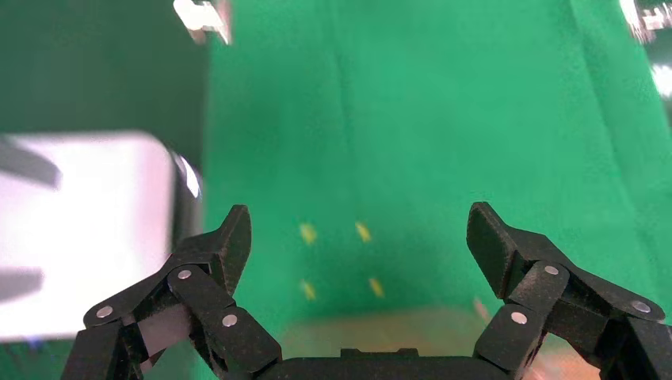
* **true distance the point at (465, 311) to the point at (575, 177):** 0.200 metres
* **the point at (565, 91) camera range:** 0.416 metres
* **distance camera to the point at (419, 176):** 0.400 metres
